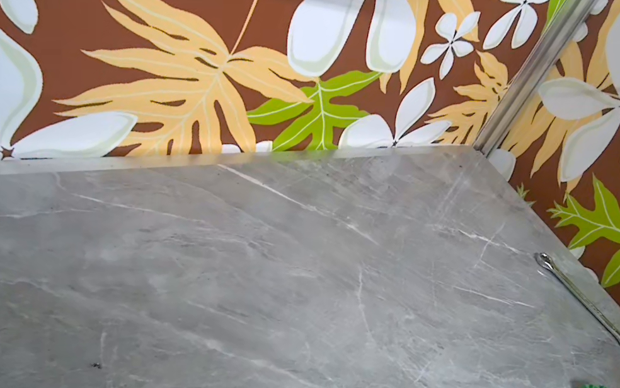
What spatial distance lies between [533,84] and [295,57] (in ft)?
1.50

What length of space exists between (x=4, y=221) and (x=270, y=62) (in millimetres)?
292

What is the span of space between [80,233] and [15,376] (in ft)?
0.41

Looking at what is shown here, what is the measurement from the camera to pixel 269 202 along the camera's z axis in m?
0.50

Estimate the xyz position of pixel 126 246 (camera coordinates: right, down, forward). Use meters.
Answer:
(-0.159, 0.046, 0.397)

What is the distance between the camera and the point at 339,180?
56.8 cm

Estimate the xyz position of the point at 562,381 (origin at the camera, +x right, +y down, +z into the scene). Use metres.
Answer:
(0.289, 0.199, 0.435)

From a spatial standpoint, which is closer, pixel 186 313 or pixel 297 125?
pixel 186 313

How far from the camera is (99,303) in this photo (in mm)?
352

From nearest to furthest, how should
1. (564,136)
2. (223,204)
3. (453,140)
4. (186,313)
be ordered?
(186,313) → (223,204) → (564,136) → (453,140)

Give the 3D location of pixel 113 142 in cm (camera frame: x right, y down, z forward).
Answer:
(-20.5, -4.8, 49.1)

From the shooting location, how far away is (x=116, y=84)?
1.485 ft

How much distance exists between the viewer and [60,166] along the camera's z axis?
1.465 ft

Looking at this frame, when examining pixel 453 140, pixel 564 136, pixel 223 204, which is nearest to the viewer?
pixel 223 204

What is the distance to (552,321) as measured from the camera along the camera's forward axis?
501mm

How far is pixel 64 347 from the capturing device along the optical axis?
1.052 ft

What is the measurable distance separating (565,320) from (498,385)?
176 mm

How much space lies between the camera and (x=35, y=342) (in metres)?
0.32

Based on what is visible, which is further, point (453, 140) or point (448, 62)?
point (453, 140)

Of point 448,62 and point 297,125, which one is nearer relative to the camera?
point 297,125

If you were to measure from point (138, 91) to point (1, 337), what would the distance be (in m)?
0.25

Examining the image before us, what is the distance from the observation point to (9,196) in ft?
1.31

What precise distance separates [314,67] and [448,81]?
24.7 cm
